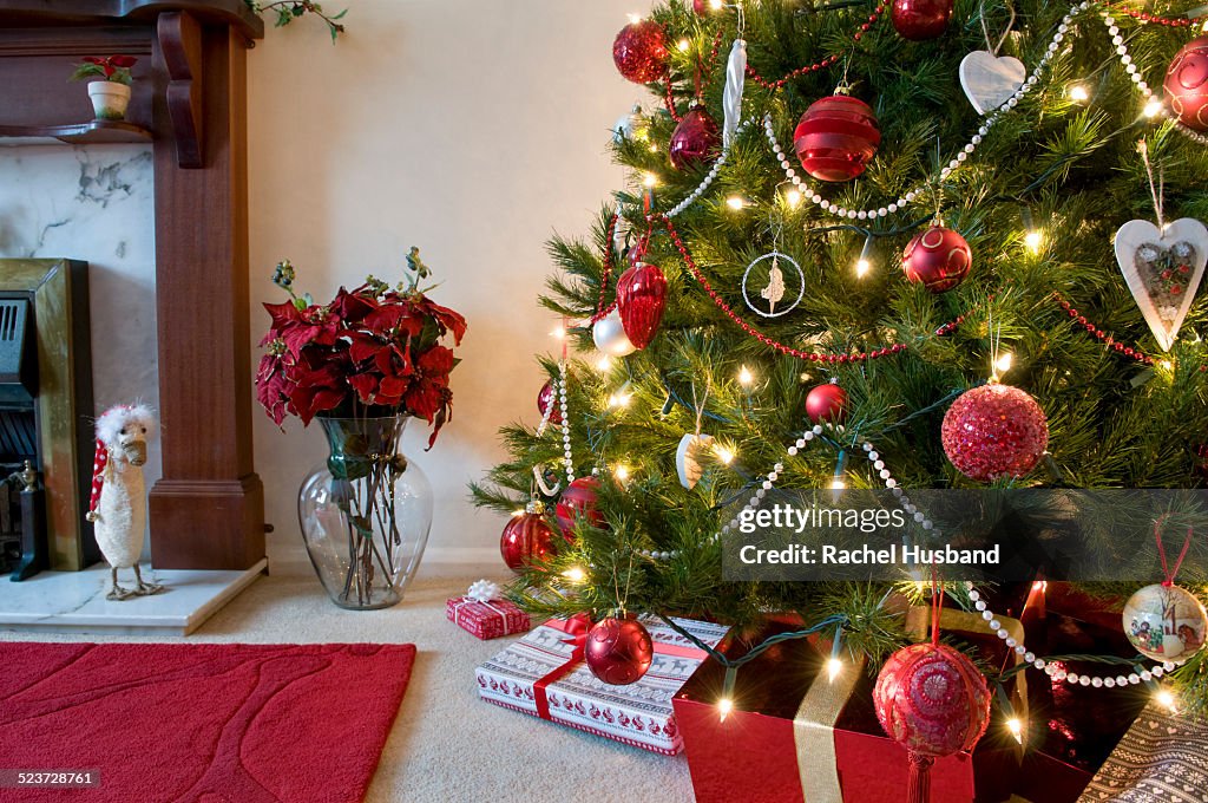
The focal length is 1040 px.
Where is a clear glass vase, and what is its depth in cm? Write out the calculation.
Position in the image: (366, 513)
Opposite edges: (366, 418), (366, 609)
Size in the image = 609 - 418 = 191 px
Actual size ≈ 31.3 cm
Depth = focal length × actual size / size in the image = 1040 × 31.3 / 191 = 170.4 cm
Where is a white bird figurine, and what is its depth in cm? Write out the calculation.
Position in the image: (122, 494)
Opposite edges: (122, 404), (122, 598)
Size in the image = 598 - 404 = 194 px
Actual size ≈ 30.6 cm
Depth = focal length × actual size / size in the image = 1040 × 30.6 / 194 = 164.0 cm
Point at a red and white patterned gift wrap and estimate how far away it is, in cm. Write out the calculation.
Position in the image: (593, 699)
Opposite edges: (477, 678), (683, 685)
Size in the image = √((683 - 477)² + (685 - 678)²) = 206 px
Actual size ≈ 26.8 cm
Depth = focal length × actual size / size in the image = 1040 × 26.8 / 206 = 135.3 cm
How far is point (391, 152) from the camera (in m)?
1.90
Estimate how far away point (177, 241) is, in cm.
181.4
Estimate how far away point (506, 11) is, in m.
1.86
